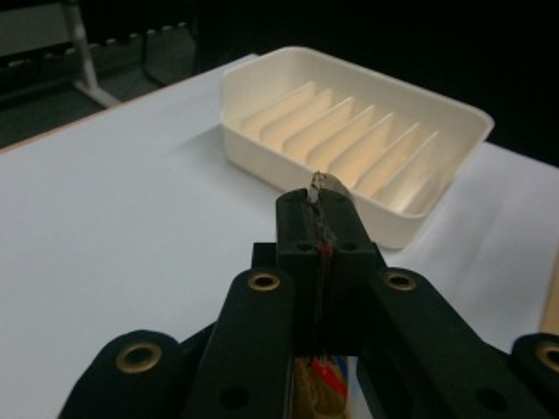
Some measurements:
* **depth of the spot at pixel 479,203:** 15.9 in
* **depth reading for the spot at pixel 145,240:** 12.7 in
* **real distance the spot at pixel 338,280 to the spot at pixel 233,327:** 1.1 in
